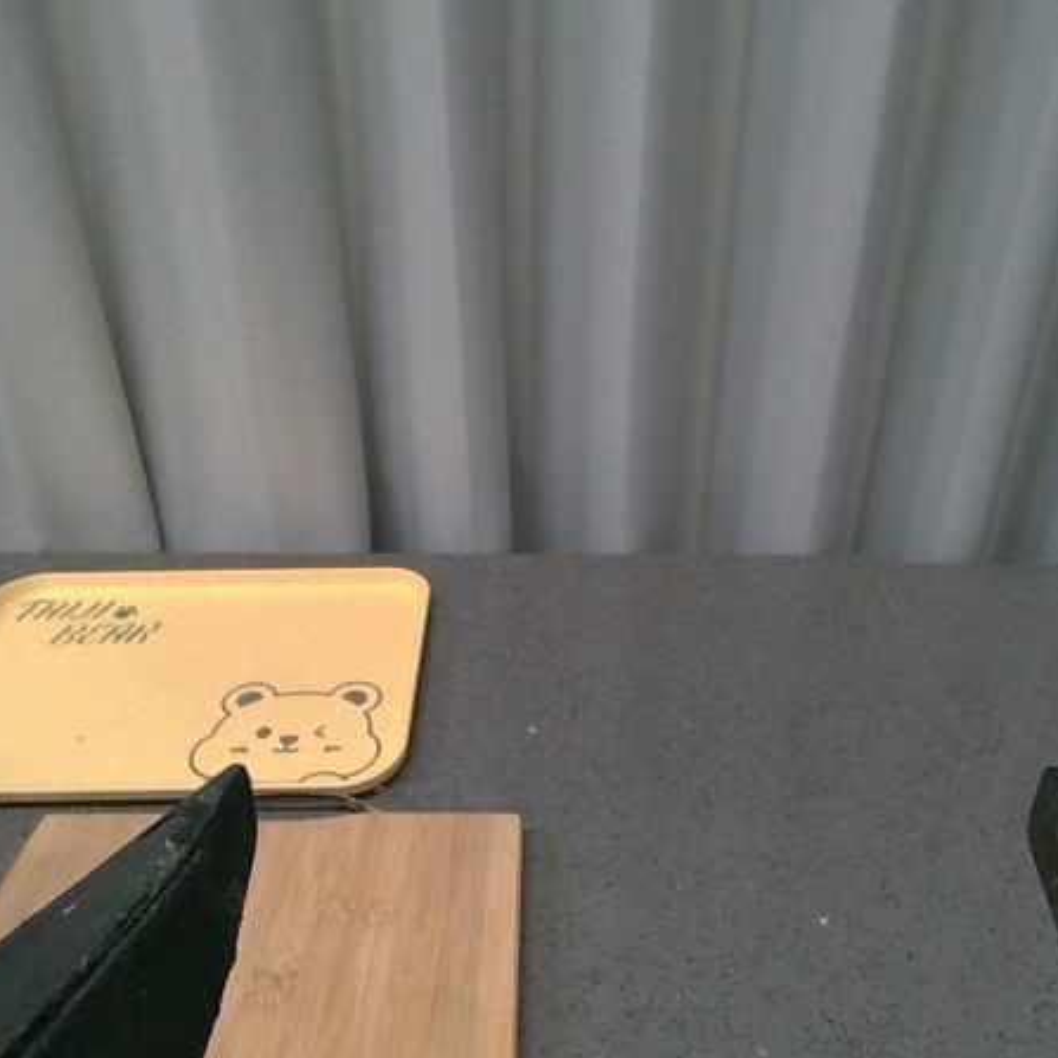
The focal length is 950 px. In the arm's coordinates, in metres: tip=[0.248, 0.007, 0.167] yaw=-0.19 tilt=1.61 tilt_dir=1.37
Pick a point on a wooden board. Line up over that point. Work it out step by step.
Wooden board: at (368, 1018)
Where the gripper would land: below the image
Gap right in the image: about -0.085 m
Gap up in the image: about 0.168 m
Image right, in the arm's axes = (cos(yaw), sin(yaw)) = (cos(-0.19), sin(-0.19)) = (0.982, -0.189)
Image up, in the arm's axes = (-sin(yaw), cos(yaw)) = (0.189, 0.982)
Move = gap right * image right + gap up * image up = -0.085 * (0.982, -0.189) + 0.168 * (0.189, 0.982) = (-0.052, 0.181) m
New position = tip + move = (0.248, 0.007) + (-0.052, 0.181) = (0.196, 0.188) m
Distance to move = sqrt((-0.052)^2 + 0.181^2) = 0.188 m
Lined up before the move (within 0.02 m)? 0.188 >= 0.02, so no
